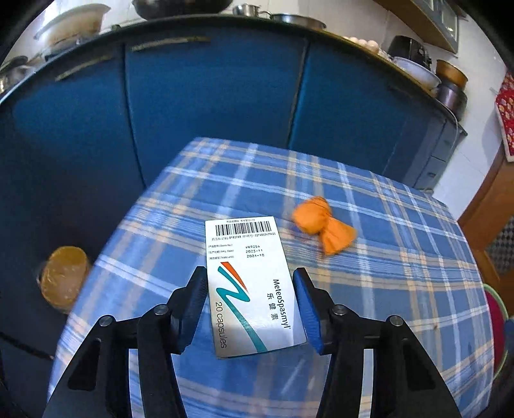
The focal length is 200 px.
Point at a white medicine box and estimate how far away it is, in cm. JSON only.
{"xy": [251, 286], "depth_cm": 10.6}
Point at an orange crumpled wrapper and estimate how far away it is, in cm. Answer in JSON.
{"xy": [323, 225], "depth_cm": 18.2}
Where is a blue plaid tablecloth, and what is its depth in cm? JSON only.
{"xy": [385, 257], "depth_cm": 18.3}
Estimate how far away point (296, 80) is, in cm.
36.2
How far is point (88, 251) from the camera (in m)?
0.539
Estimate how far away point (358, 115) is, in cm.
45.9
